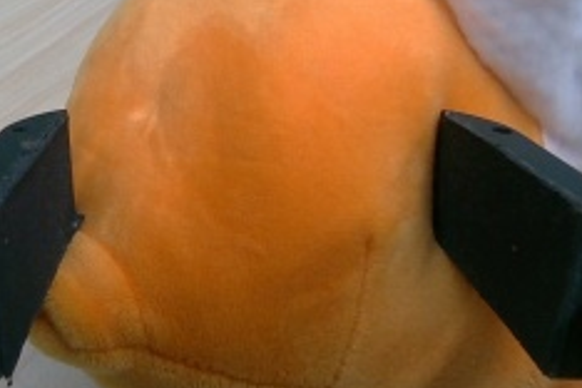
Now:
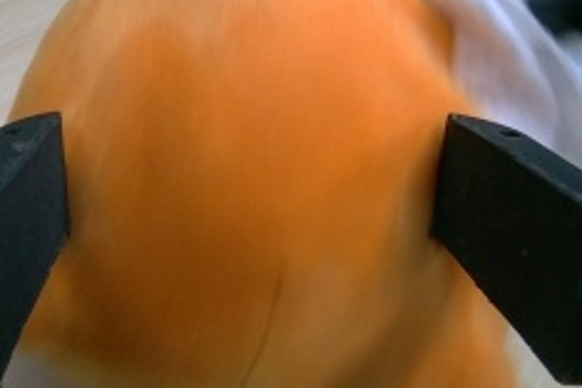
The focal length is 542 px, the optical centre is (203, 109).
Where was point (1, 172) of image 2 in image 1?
on the gripper
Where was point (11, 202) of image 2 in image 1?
on the gripper
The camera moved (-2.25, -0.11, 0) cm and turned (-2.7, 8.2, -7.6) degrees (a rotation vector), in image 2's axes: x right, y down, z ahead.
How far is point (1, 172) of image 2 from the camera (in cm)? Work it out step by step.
In image 1: it moves with the camera, so can't triangulate
Depth: about 7.3 cm
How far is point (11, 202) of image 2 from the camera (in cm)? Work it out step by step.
In image 1: it moves with the camera, so can't triangulate
Depth: about 7.3 cm
